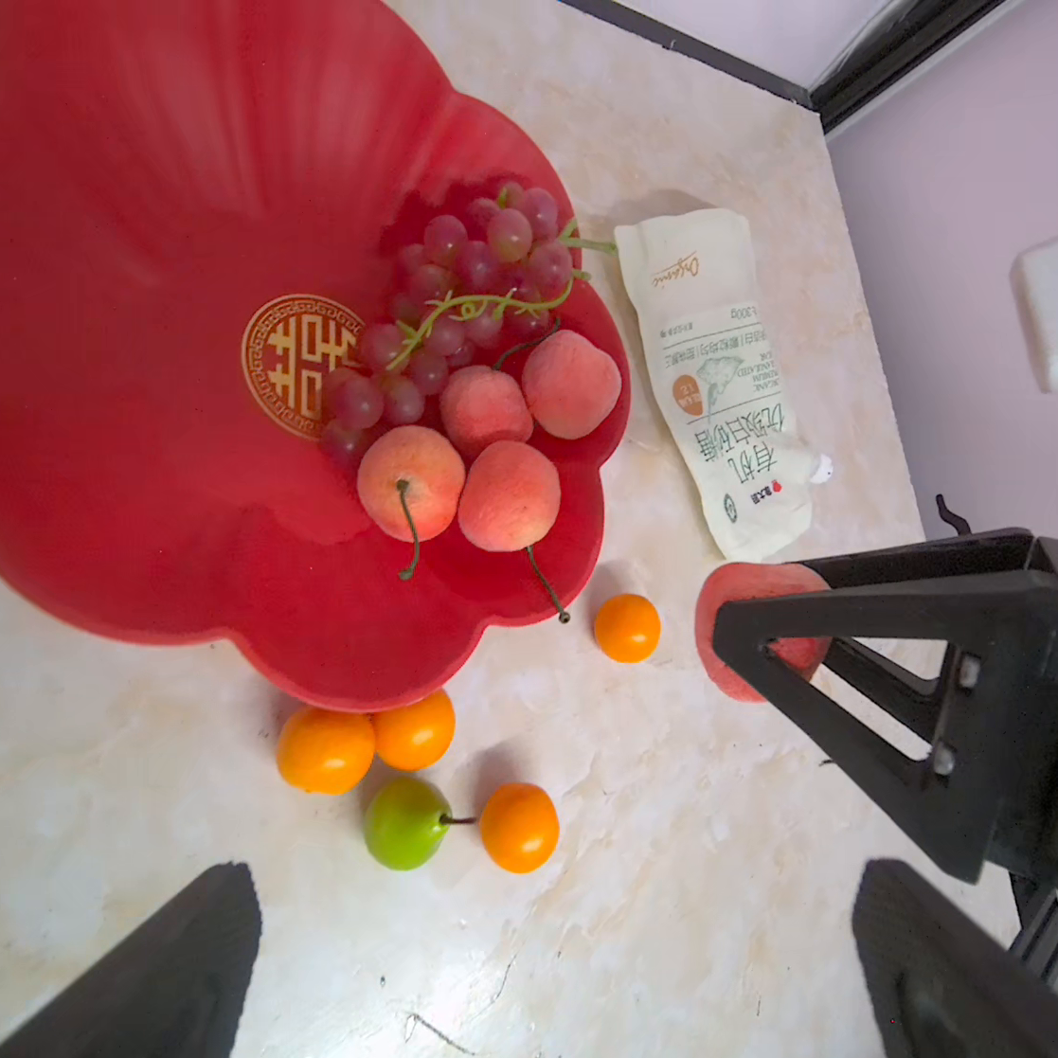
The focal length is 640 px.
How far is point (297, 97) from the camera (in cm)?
25.0
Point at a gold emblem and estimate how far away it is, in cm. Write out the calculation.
Position in the image: (300, 367)
Opposite edges: (265, 411), (321, 297)
Size in the image = sqrt((321 - 265)^2 + (411 - 297)^2) = 127 px
Real size ≈ 5.3 cm
Depth = focal length * real size / size in the image = 640 * 5.3 / 127 = 26.7 cm
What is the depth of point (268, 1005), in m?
0.219
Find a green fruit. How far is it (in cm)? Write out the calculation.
Position in the image: (404, 821)
Opposite edges: (371, 800), (439, 847)
Size in the image = sqrt((439 - 371)^2 + (847 - 800)^2) = 83 px
Real size ≈ 3.0 cm
Depth = focal length * real size / size in the image = 640 * 3.0 / 83 = 23.1 cm
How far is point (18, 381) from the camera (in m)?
0.176
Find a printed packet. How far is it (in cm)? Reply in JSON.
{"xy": [723, 374], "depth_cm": 41.8}
